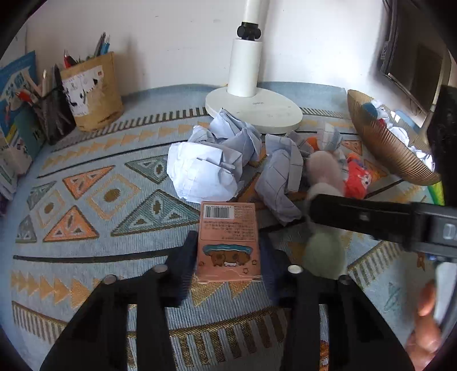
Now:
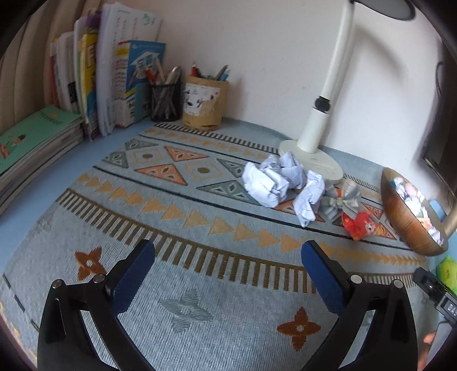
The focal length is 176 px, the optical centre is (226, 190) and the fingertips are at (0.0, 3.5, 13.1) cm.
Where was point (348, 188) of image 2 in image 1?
[325, 136]
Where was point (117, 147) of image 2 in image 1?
[22, 212]
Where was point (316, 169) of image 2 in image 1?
[267, 118]
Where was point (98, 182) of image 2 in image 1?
[24, 279]
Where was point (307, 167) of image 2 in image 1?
[256, 123]
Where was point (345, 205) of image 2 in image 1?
[331, 164]
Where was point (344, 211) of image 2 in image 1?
[331, 172]
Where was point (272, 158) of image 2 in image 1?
[201, 132]
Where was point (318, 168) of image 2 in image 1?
[269, 115]
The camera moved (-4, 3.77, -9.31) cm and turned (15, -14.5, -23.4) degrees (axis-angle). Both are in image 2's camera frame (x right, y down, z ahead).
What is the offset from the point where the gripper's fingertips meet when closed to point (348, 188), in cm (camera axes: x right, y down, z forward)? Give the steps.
Same point in image 1: (325, 136)
Lens distortion: too large to triangulate
Estimated depth ≈ 22.2 cm
Right of the camera ≈ 18.7 cm
Down from the camera ≈ -0.2 cm
From the fingertips = (right, down, depth) − fingertips = (18.7, -0.2, 22.2) − (0.0, 3.5, 13.1) = (18.7, -3.7, 9.1) cm
Would closing now pinch that exact spot? no
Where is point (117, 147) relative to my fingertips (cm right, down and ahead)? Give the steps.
Same point in image 1: (22, 212)
Lens distortion: too large to triangulate
Estimated depth ≈ 27.1 cm
Right of the camera ≈ -19.9 cm
Down from the camera ≈ -7.8 cm
From the fingertips = (right, down, depth) − fingertips = (-19.9, -7.8, 27.1) − (0.0, 3.5, 13.1) = (-19.9, -11.3, 14.0) cm
Would closing now pinch that exact spot? no
